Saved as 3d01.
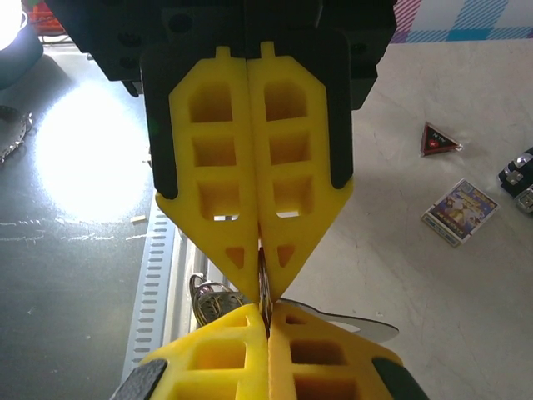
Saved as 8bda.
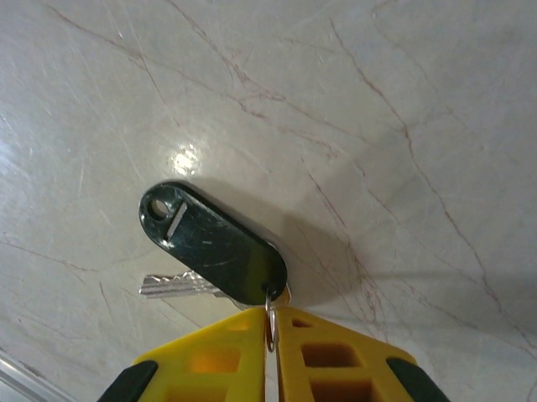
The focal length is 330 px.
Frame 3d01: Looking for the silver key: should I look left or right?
Right.
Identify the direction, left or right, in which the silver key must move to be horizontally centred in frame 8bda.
Right.
